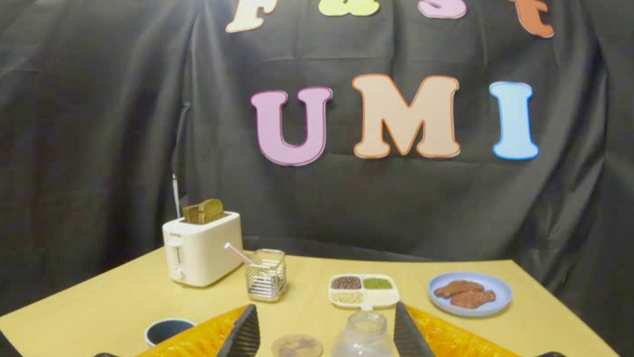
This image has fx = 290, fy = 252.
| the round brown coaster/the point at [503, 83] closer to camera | the round brown coaster |
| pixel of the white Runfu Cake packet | no white Runfu Cake packet in this image |
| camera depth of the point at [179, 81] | 109.7 cm |
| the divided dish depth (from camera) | 59.5 cm |
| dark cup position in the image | [168, 330] |
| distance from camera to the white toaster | 60.2 cm |
